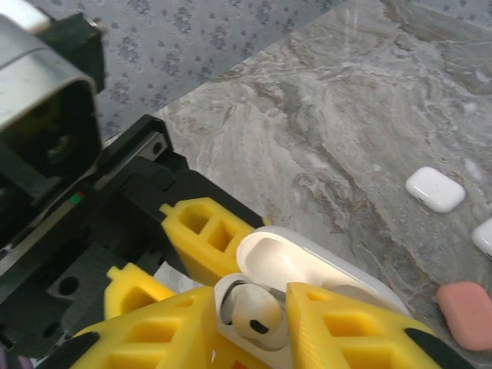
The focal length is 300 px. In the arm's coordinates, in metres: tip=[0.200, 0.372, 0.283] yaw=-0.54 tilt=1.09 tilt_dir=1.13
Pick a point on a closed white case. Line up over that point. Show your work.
Closed white case: pixel (435, 189)
Spot straight below the gripper: (252, 301)
Gap right in the image ≈ 0.179 m
Gap up in the image ≈ 0.176 m
Image right, in the arm's axes = (cos(yaw), sin(yaw)) = (cos(-0.54), sin(-0.54)) = (0.858, -0.514)
Image up, in the arm's axes = (-sin(yaw), cos(yaw)) = (0.514, 0.858)
Move = gap right × image right + gap up × image up = 0.179 × (0.858, -0.514) + 0.176 × (0.514, 0.858) = (0.244, 0.059) m
Target = tip + move = (0.200, 0.372) + (0.244, 0.059) = (0.444, 0.431) m
Length of the move = √(0.244² + 0.059²) = 0.251 m
Already lined up (within 0.02 m)? 0.251 ≥ 0.02, so no
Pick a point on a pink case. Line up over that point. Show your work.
Pink case: pixel (465, 314)
Spot straight below the gripper: (252, 301)
Gap right in the image ≈ 0.158 m
Gap up in the image ≈ 0.039 m (as if seen from straight overhead; perspective puts the point's pixel below the landing spot)
Image right, in the arm's axes = (cos(yaw), sin(yaw)) = (cos(-0.54), sin(-0.54)) = (0.858, -0.514)
Image up, in the arm's axes = (-sin(yaw), cos(yaw)) = (0.514, 0.858)
Move = gap right × image right + gap up × image up = 0.158 × (0.858, -0.514) + 0.039 × (0.514, 0.858) = (0.156, -0.048) m
Target = tip + move = (0.200, 0.372) + (0.156, -0.048) = (0.356, 0.324) m
Length of the move = √(0.156² + (-0.048)²) = 0.163 m
Already lined up (within 0.02 m)? 0.163 ≥ 0.02, so no
